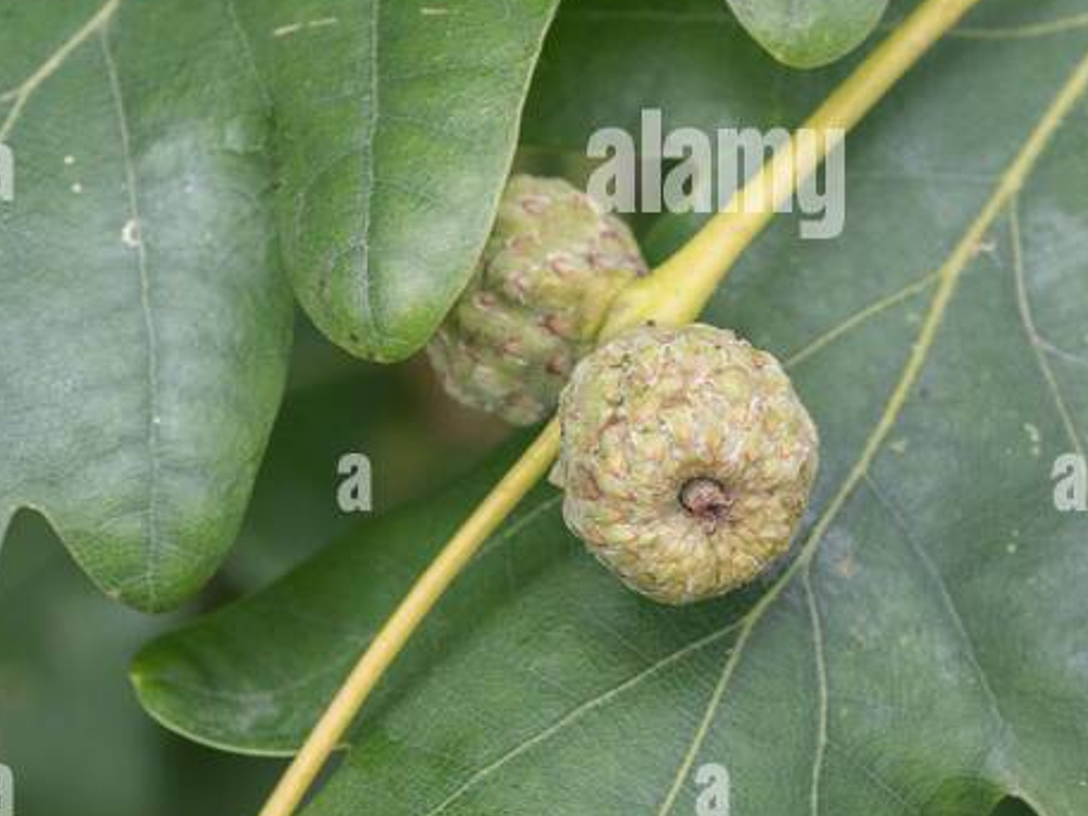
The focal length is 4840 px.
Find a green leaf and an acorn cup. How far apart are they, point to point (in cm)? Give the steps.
Green leaf: at (884, 616), depth ≈ 25.1 cm
Acorn cup: at (683, 459), depth ≈ 23.1 cm
Difference across the image ≈ 1.4 cm
Depth difference = 25.1 - 23.1 = 2.0 cm
Distance = √(difference across the image² + depth difference²) = √(1.4² + 2.0²) = 2.4 cm
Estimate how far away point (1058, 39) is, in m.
0.268
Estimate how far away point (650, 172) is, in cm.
26.0
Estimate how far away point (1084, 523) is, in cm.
25.2
